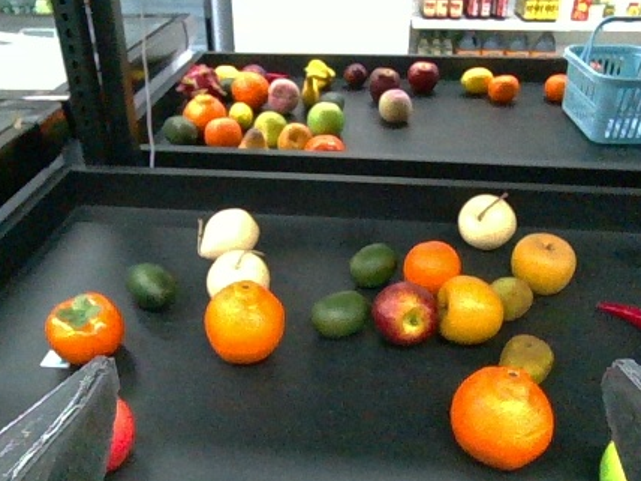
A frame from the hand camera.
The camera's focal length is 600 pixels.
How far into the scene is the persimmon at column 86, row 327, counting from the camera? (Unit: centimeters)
69.7
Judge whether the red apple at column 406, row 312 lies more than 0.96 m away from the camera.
Nope
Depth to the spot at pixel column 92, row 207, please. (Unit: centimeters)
109.3
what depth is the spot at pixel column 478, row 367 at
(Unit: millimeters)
733
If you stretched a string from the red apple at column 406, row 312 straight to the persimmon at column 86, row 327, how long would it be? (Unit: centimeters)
38.7
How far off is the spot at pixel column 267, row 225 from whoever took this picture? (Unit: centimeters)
103.7
